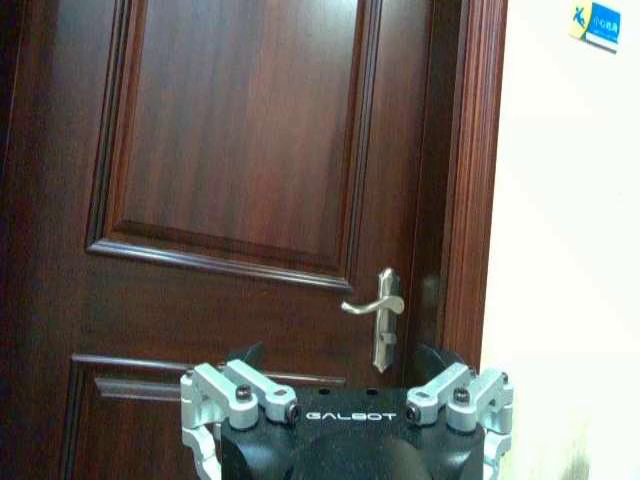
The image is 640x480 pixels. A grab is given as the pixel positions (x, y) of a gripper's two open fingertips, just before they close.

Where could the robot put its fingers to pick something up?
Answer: [[366, 290], [366, 318]]

